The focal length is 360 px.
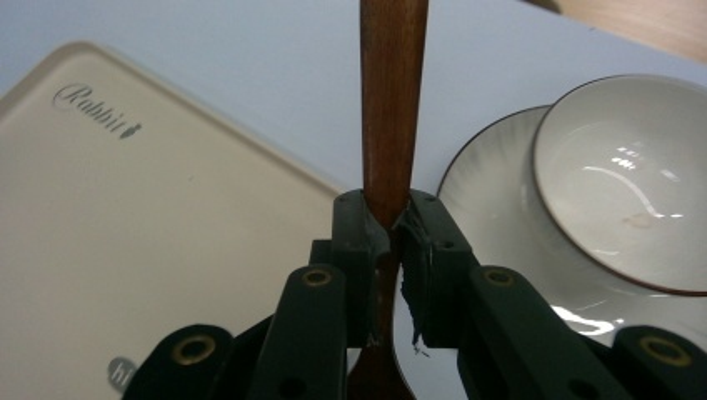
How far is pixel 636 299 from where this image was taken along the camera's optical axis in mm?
216

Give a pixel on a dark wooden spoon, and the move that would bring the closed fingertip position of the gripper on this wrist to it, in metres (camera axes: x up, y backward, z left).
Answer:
(392, 100), offset (0.029, 0.030, 0.000)

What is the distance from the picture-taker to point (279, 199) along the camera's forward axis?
10.59 inches

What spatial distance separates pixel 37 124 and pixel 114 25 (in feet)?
0.395

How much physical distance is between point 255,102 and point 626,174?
27.1 centimetres

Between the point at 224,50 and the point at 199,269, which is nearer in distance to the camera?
the point at 199,269

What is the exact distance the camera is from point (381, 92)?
82 millimetres

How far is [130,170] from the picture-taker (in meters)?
0.294

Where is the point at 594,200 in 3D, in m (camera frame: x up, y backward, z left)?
(-0.001, -0.221, -0.148)

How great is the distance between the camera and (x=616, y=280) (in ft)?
0.546

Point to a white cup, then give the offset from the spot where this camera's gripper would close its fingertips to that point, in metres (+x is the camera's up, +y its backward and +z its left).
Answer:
[634, 175], offset (0.021, -0.102, -0.159)

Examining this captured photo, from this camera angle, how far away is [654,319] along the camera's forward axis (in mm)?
211

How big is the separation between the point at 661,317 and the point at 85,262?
1.268ft

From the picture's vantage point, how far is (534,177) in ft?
0.579

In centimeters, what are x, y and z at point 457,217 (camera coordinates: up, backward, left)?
(-1.2, -23.7, -6.8)

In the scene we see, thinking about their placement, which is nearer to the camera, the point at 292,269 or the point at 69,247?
the point at 292,269

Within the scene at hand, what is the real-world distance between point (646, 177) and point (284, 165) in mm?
233

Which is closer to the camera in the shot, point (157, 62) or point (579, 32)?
point (579, 32)

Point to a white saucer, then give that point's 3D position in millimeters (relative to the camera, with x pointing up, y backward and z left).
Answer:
(502, 207), at (-5, -243, -101)

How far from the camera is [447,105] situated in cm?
28.5
